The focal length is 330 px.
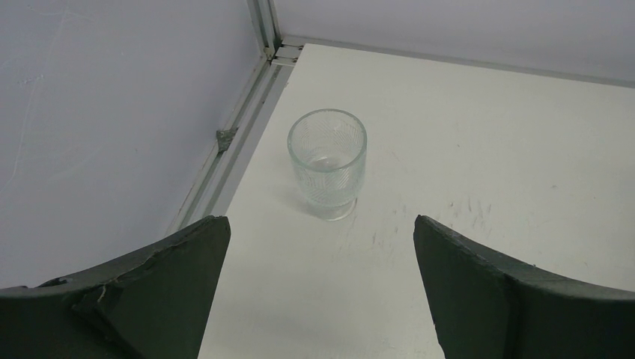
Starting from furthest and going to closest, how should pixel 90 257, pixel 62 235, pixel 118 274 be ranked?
pixel 90 257
pixel 62 235
pixel 118 274

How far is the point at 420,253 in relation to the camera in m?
0.14

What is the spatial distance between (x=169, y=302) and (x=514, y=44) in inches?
20.01

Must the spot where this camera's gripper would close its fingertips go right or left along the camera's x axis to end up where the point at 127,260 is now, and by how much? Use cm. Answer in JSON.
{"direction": "left", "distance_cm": 5.3}

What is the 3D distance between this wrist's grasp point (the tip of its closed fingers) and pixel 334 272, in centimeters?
19.5

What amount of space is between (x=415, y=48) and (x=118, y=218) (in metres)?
0.45

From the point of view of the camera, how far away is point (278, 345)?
0.982 feet

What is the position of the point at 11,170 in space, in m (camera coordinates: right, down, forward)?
(-0.213, -0.007, 0.220)

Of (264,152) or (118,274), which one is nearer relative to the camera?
(118,274)

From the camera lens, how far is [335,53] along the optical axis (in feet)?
1.59

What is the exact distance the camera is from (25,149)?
0.745 ft

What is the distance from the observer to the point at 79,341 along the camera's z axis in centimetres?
6.1

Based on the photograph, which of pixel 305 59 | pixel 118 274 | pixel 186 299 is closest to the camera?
pixel 118 274

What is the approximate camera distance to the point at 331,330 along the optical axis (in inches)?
11.90

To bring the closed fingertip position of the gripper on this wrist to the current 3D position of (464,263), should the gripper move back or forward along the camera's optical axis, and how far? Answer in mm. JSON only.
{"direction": "back", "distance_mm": 53}

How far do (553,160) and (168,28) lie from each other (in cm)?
45.0

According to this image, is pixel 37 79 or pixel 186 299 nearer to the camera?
pixel 186 299

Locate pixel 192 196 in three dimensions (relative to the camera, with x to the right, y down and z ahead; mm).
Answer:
(-170, 20, 425)

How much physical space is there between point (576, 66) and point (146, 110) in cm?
54.4

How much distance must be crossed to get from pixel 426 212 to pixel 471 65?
0.24 m

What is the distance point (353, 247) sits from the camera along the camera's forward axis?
13.40 inches

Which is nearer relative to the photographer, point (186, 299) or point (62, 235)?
point (186, 299)

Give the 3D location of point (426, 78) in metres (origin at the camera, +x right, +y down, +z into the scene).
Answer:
(0.144, -0.142, 0.449)

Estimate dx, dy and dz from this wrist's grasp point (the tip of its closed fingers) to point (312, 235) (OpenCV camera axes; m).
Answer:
(-0.009, 0.041, 0.201)

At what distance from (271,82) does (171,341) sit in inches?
17.68

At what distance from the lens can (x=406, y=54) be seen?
1.584 ft

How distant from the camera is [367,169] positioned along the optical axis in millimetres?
386
